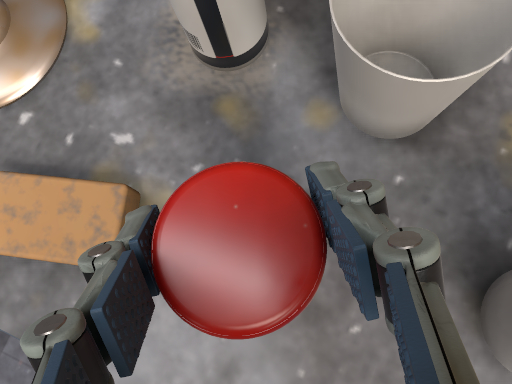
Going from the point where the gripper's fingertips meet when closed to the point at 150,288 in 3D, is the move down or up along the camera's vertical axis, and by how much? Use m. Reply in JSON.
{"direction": "down", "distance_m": 0.020}

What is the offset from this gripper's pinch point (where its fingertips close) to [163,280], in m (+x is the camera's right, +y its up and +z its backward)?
(-0.025, -0.016, 0.015)

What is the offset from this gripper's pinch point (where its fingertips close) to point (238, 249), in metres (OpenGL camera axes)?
(0.001, -0.005, 0.016)

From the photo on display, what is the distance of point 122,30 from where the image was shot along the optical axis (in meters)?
0.369

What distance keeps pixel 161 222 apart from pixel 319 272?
0.059 meters

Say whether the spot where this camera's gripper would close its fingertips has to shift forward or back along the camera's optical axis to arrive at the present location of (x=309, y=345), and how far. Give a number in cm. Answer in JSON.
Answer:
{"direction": "forward", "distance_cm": 12.6}

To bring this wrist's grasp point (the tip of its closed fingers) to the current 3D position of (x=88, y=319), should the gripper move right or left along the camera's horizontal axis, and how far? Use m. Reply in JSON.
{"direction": "left", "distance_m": 0.040}

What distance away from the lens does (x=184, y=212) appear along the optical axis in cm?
15.9

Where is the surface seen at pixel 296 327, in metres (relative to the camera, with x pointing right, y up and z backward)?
(0.028, -0.092, -0.299)

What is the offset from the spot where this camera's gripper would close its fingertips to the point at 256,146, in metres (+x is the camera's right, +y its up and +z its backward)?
(0.008, 0.049, -0.162)

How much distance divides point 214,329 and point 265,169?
0.059 m

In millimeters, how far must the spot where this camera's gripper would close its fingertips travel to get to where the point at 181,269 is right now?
27

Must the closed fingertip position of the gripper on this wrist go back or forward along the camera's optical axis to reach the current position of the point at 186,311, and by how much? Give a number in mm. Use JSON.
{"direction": "back", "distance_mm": 18}

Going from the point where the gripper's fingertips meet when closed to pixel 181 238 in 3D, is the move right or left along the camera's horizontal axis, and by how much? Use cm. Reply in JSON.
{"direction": "left", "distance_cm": 2.0}

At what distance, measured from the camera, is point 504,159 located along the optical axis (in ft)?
1.012

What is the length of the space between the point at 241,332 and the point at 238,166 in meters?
0.058

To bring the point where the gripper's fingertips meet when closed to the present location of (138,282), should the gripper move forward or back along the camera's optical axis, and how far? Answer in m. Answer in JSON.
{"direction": "back", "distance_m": 0.023}

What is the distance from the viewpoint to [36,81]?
363 mm

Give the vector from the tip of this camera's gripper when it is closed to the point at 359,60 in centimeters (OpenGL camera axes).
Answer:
(5.8, 8.0, -4.8)

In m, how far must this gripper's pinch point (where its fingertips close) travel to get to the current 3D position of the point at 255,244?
0.018
